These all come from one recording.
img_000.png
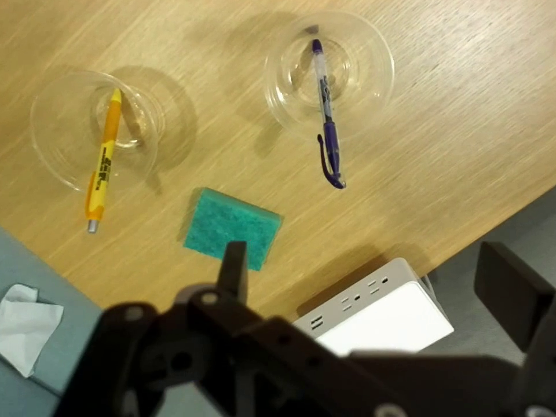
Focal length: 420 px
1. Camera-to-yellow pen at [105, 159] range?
343mm.
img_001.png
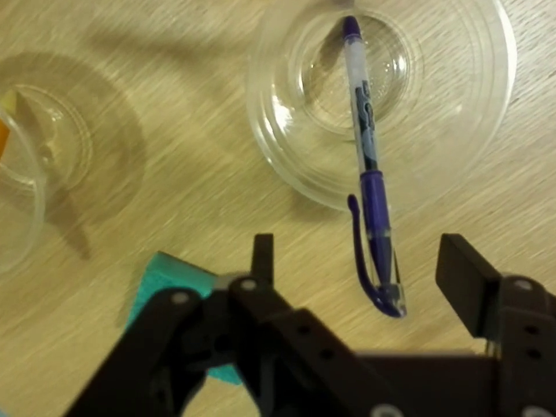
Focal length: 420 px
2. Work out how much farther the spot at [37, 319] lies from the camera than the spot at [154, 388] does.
203mm.
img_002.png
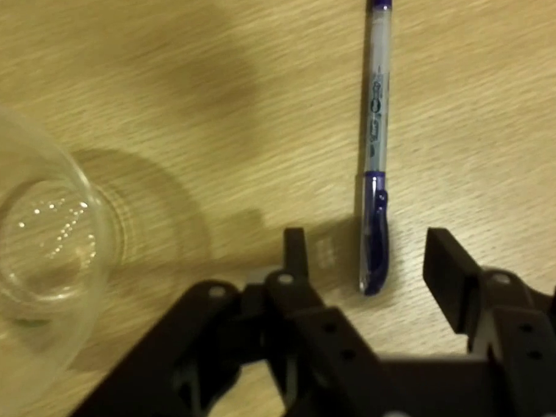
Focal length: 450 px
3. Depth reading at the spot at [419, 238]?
208mm.
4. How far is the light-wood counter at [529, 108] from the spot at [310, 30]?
108mm.
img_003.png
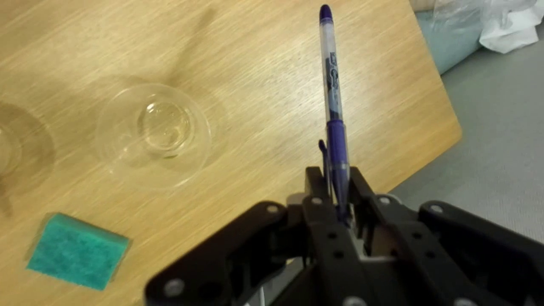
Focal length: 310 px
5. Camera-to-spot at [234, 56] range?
341mm.
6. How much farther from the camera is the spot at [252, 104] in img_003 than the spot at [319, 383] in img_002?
275mm.
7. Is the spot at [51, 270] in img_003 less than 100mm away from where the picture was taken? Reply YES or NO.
NO.
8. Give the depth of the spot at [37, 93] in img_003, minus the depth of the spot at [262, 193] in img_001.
59mm.
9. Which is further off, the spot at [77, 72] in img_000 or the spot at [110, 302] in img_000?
The spot at [110, 302] in img_000.
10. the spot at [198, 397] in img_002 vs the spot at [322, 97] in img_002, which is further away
The spot at [322, 97] in img_002.
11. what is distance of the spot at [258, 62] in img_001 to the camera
222mm.
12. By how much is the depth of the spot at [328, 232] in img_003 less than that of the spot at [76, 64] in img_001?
125mm.
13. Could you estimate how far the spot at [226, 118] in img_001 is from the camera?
234mm.
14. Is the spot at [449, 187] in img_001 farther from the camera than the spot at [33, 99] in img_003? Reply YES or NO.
NO.
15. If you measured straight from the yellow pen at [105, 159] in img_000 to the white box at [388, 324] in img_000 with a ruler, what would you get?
279mm.
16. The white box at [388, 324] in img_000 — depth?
379mm.
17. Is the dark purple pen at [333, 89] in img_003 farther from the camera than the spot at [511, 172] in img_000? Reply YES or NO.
NO.
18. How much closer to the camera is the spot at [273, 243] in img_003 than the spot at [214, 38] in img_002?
82mm.
